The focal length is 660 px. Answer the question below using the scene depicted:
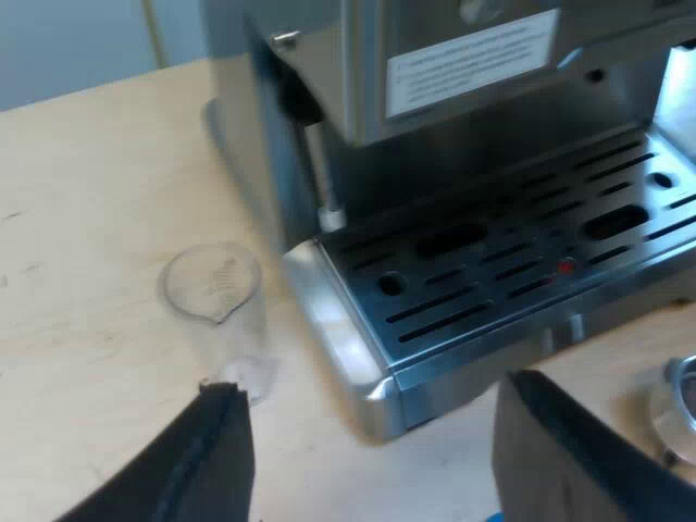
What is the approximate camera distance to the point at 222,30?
384 mm

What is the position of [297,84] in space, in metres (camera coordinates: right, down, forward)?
(-0.031, -0.100, 0.343)

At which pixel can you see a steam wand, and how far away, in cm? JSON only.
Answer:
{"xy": [323, 163], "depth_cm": 38.4}

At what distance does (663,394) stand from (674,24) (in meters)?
0.201

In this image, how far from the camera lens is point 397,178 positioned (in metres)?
0.445

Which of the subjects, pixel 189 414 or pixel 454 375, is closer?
pixel 189 414

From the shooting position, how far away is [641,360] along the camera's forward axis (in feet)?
1.488

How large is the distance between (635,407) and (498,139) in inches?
7.89

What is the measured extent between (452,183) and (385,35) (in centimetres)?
26.0

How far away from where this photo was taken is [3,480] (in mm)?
405

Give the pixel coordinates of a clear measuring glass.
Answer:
(218,294)

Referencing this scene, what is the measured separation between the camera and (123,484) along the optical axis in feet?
0.272

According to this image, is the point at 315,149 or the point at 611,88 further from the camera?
the point at 611,88

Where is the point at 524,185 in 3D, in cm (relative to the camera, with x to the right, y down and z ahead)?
(12.1, -6.7, 47.9)

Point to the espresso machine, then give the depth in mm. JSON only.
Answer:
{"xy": [457, 141], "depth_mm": 445}

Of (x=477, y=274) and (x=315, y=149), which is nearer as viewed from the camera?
(x=315, y=149)

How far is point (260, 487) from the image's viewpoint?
400 mm

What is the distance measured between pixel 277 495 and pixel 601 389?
0.221 metres

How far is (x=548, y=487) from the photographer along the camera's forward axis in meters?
0.094

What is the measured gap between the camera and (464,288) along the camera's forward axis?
0.422 metres
